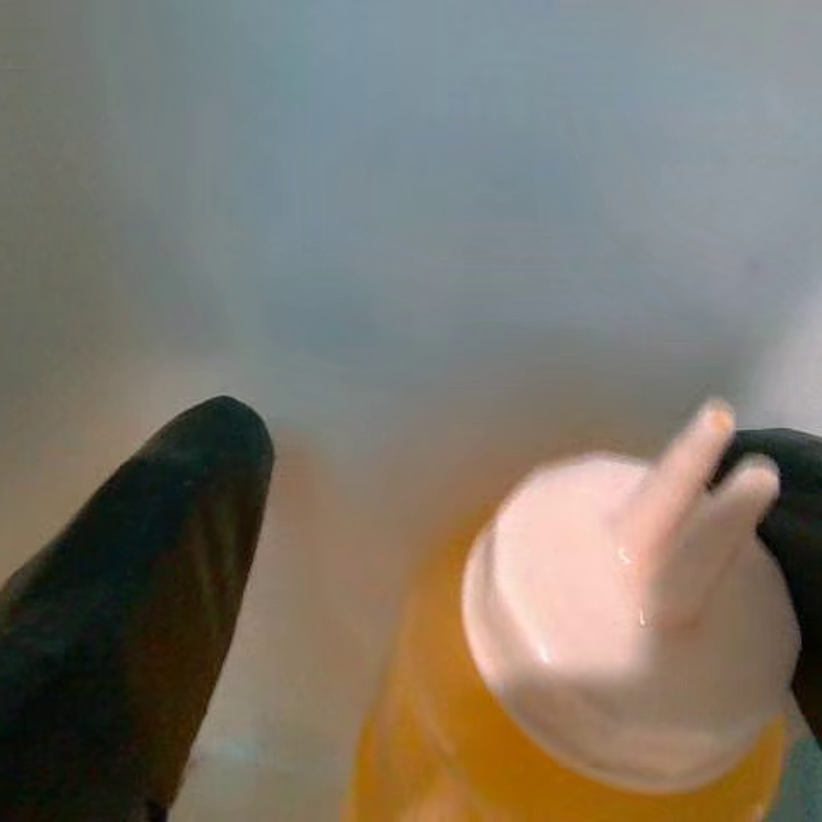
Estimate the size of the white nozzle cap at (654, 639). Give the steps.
Real span ≈ 3.5 cm
Edge pixels: (583, 458), (710, 779)
Span in pixels = √((710 - 583)² + (779 - 458)²) = 345 px
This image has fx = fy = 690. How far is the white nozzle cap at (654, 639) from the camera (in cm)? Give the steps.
Distance from the camera = focal length × real span / span in pixels = 690 × 3.5 / 345 = 7.0 cm
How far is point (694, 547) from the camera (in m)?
0.069
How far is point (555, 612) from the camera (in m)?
0.069
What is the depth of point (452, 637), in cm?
7.8
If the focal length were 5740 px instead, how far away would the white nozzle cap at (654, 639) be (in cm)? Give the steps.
Distance from the camera = focal length × real span / span in pixels = 5740 × 3.5 / 345 = 58.2 cm
